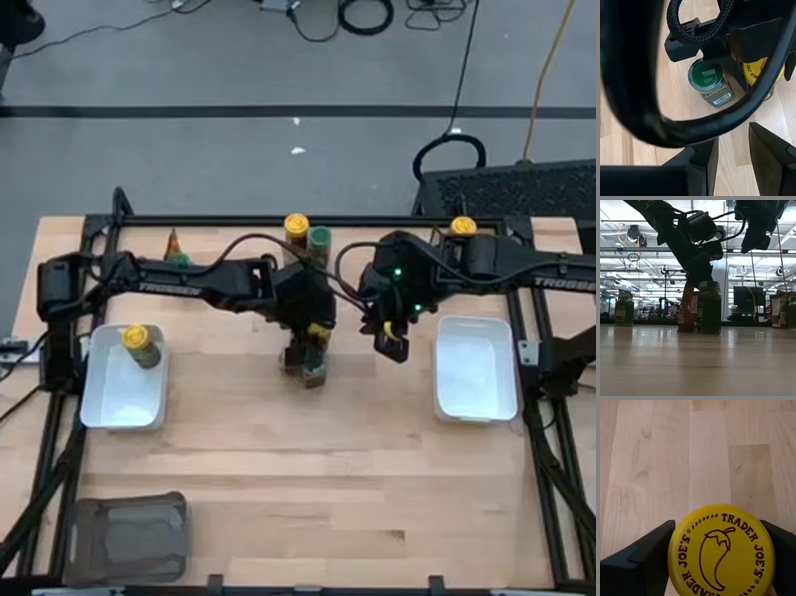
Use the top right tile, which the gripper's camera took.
Quick one: lateral offset from the jaws to the green-lidded jar @ (707, 76)? Measure in inches. Format: JSON Use signs: + is right.
Answer:
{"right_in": -0.9}
So how far away from us is the green-lidded jar @ (707, 76) in this picture? Measure in inches. Format: JSON
Answer:
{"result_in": 8.5}
